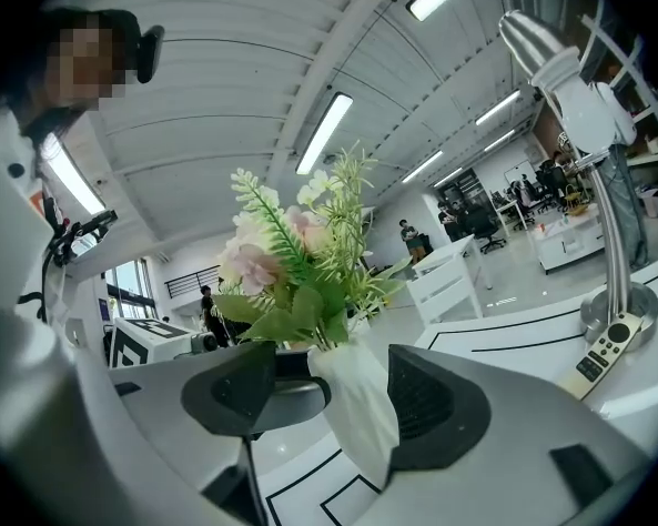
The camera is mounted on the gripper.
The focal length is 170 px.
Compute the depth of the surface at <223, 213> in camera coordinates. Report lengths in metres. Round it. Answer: It's 2.7 m away.
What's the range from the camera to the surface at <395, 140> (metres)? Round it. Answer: About 2.6 m.
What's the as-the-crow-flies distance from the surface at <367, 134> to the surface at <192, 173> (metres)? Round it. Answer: My estimate is 2.6 m.
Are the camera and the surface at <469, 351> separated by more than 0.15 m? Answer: yes
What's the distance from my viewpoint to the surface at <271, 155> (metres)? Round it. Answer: Depth: 2.0 m.
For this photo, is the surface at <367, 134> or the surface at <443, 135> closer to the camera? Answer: the surface at <367, 134>
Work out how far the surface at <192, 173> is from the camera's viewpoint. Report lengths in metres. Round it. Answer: 1.6 m, roughly.
